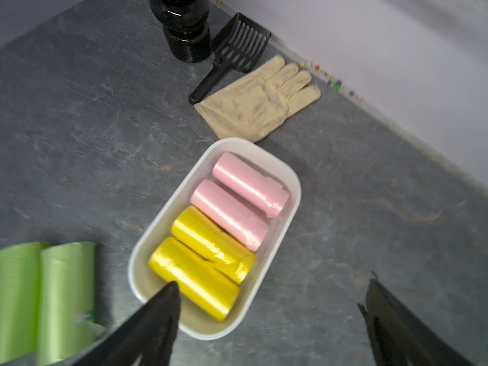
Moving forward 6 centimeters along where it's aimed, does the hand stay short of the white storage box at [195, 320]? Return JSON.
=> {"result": true}
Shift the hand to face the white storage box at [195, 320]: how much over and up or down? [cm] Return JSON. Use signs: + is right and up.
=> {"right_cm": -9.8, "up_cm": -18.3}
